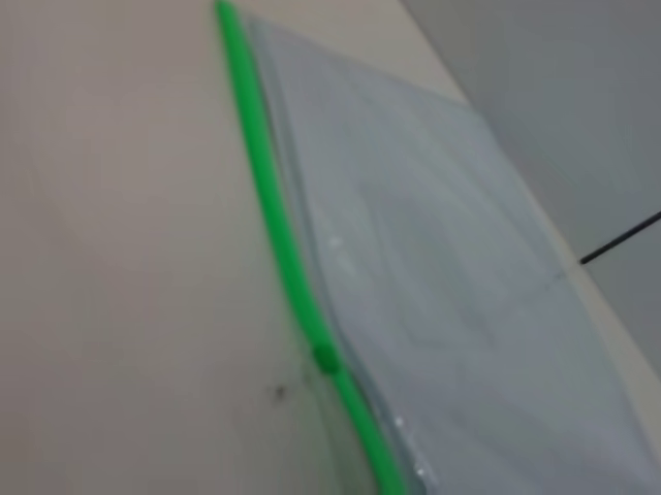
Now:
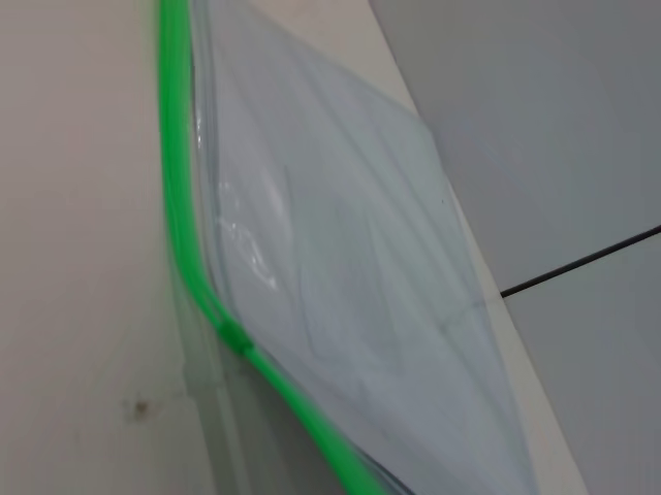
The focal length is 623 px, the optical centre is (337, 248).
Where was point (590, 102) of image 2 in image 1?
[636, 65]
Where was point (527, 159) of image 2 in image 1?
[583, 129]
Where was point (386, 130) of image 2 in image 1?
[443, 128]
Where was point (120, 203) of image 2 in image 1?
[235, 237]
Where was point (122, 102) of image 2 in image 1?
[220, 153]
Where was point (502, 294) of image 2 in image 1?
[581, 261]
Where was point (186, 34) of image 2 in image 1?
[257, 83]
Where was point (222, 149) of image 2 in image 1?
[304, 176]
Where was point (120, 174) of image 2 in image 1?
[230, 214]
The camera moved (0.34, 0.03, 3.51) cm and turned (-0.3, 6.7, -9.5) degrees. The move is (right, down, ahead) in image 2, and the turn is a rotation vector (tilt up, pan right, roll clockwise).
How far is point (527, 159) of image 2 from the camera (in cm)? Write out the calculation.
In image 1: (583, 129)
Lens distortion: small
With the camera's turn undone = (583, 129) rotated by (0.3, -6.7, 9.5) degrees = (518, 165)
Shift in x = 518 - 527 = -9 px, too small to triangulate
Depth by eye ≈ 42.3 cm
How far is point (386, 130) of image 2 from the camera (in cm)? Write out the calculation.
In image 1: (443, 128)
Lens distortion: small
With the camera's turn undone = (443, 128) rotated by (0.3, -6.7, 9.5) degrees = (388, 139)
Shift in y = 139 - 130 = 9 px, too small to triangulate
Depth by eye ≈ 39.3 cm
